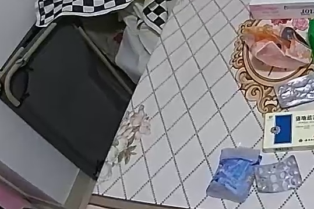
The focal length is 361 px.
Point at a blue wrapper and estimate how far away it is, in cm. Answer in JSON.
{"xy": [233, 172], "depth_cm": 56.7}
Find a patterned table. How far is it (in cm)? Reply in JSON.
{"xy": [178, 86], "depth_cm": 76.7}
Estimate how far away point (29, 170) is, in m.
1.33
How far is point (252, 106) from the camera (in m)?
0.66
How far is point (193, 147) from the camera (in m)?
0.66
